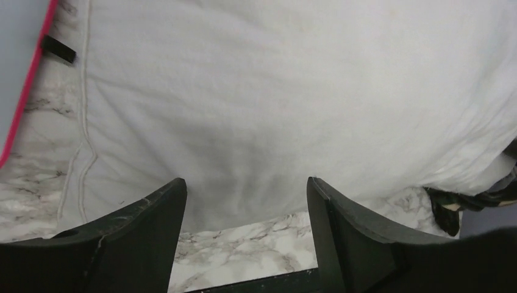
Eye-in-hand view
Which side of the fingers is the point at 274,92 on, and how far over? 0.015 m to the right.
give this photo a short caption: gripper over a white cloth
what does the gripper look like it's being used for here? probably handling or folding fabric
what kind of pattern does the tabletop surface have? white and grey marbled
